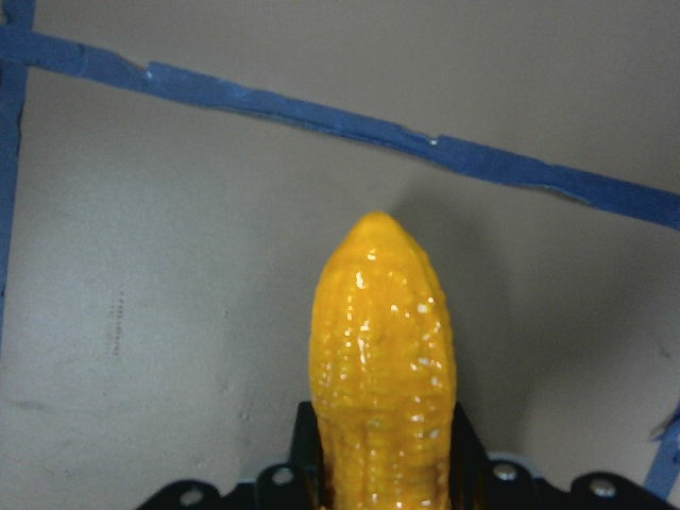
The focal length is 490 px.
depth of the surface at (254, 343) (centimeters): 16.3
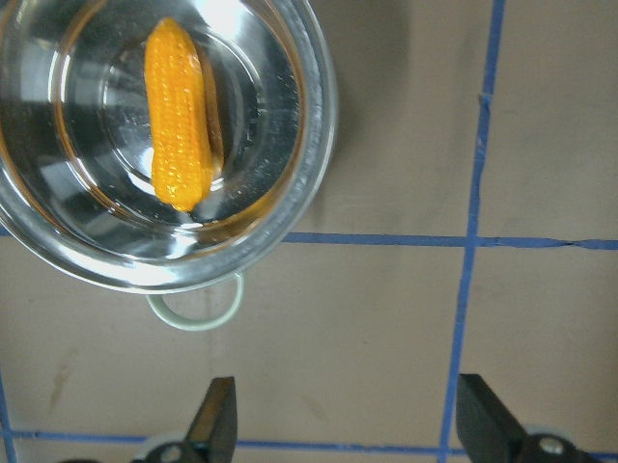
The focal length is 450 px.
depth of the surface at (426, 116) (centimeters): 39.3
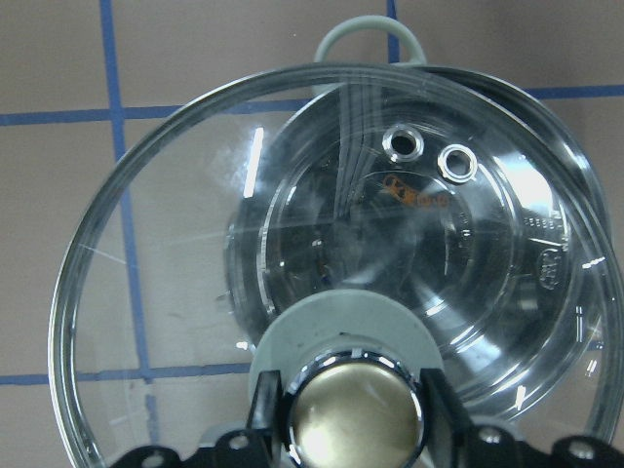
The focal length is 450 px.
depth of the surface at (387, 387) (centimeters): 13.4
